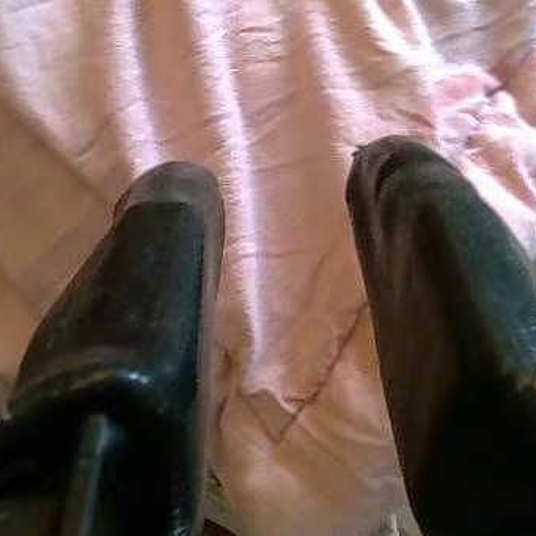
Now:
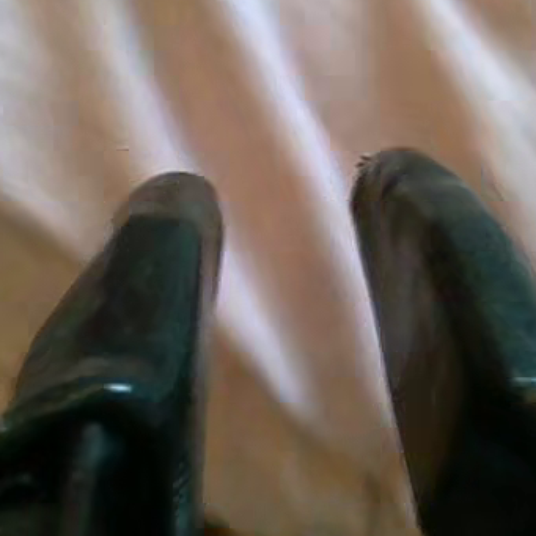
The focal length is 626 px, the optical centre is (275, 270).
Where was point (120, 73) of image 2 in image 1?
[120, 46]
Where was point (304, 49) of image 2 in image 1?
[238, 57]
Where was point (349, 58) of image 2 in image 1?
[266, 69]
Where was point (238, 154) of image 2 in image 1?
[183, 107]
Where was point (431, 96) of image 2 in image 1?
[311, 100]
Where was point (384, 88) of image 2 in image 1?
[283, 90]
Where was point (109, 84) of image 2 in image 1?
[111, 50]
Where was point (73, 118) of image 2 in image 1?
[83, 66]
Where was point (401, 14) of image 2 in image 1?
[303, 51]
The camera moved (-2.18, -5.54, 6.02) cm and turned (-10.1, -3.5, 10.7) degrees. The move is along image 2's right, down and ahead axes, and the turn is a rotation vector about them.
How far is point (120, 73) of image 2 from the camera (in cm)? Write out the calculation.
In image 1: (120, 46)
Lens distortion: small
Without the rotation = (120, 46) rotated by (10.1, 3.5, -10.7) degrees = (98, -50)
Parallax in y = -50 − 73 = -123 px
Pixels from centre = -50 − 270 = -320 px
Depth = (focal length × move down − pixels from centre × move ahead) / parallax = (626 × (-5.54) − (-320) × 6.02) / (-123) = (-3468.04 − (-1926.4)) / (-123) = -1541.64 / (-123) = 12.5 cm
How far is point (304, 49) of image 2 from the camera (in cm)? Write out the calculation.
In image 1: (238, 57)
Lens distortion: small
Without the rotation = (238, 57) rotated by (10.1, 3.5, -10.7) degrees = (222, -66)
Parallax in y = -66 − 49 = -115 px
Pixels from centre = -66 − 270 = -336 px
Depth = (focal length × move down − pixels from centre × move ahead) / parallax = (626 × (-5.54) − (-336) × 6.02) / (-115) = (-3468.04 − (-2022.72)) / (-115) = -1445.32 / (-115) = 12.6 cm
